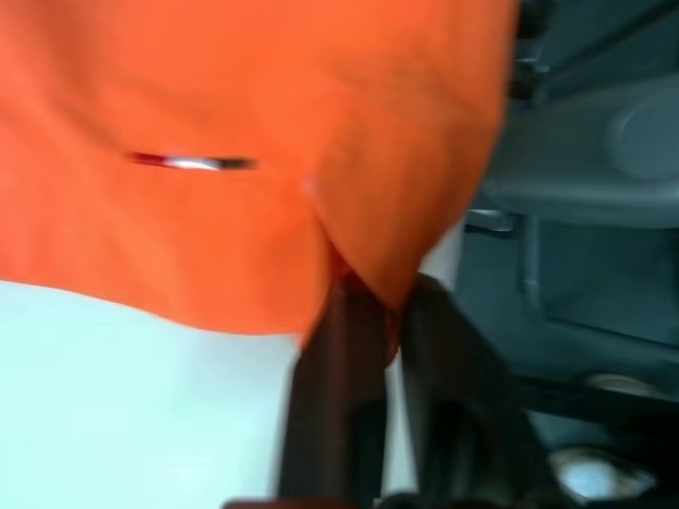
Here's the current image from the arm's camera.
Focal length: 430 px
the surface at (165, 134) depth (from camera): 13.3 cm
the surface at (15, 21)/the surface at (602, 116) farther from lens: the surface at (602, 116)
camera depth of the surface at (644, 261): 80.1 cm
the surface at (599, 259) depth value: 80.4 cm
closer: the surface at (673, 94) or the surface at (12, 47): the surface at (12, 47)
